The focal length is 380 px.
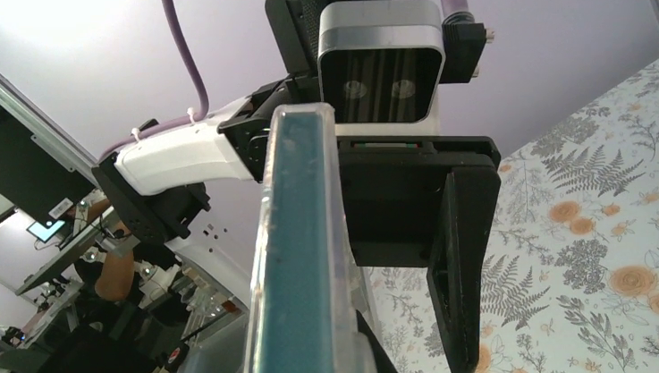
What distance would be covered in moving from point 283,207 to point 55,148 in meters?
0.88

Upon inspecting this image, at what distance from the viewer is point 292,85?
25.9 cm

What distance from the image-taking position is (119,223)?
0.97 meters

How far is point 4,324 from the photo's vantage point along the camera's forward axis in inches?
124.77

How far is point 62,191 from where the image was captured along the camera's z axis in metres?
0.86

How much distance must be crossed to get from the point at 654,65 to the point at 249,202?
0.78 metres

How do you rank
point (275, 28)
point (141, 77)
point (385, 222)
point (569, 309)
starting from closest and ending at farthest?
1. point (385, 222)
2. point (275, 28)
3. point (569, 309)
4. point (141, 77)

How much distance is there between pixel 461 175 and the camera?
0.16 meters

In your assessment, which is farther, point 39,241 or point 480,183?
point 39,241

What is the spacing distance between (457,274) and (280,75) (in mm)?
643

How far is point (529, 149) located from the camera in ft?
2.36

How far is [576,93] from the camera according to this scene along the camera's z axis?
758 mm

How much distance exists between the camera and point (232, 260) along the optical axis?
52.5 cm

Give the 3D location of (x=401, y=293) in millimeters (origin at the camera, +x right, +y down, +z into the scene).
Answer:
(122, 182, 651)

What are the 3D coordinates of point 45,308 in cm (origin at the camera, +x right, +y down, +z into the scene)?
(-268.8, 114.8, 345.2)

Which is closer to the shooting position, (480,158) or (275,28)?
(480,158)

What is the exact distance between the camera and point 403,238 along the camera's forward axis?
0.638 feet

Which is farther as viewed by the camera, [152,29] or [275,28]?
[152,29]

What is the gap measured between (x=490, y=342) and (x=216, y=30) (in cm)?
71.4

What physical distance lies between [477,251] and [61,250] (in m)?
1.07

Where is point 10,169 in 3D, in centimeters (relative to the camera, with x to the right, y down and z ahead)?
(-70.6, -3.8, 81.3)

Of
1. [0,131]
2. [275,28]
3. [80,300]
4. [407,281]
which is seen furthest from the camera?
[80,300]

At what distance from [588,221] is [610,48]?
0.40 m
